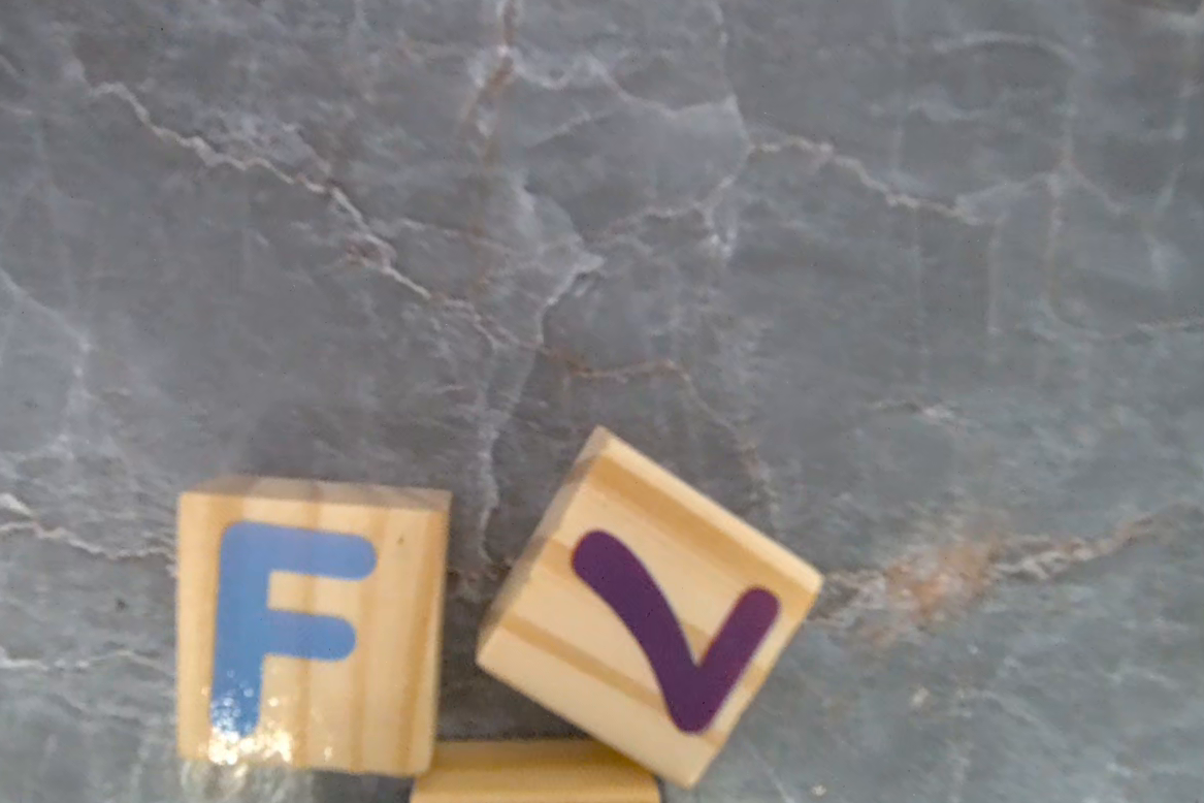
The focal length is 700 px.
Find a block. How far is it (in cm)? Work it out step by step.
Pixel: (314, 565)
Edge pixels: (178, 617), (440, 633)
Size in pixels = √((440 − 178)² + (633 − 617)²) = 262 px
Physical size ≈ 2.9 cm
Distance = focal length × physical size / size in pixels = 700 × 2.9 / 262 = 7.7 cm
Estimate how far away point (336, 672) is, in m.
0.08
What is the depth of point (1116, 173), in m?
0.09
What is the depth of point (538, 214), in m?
0.09
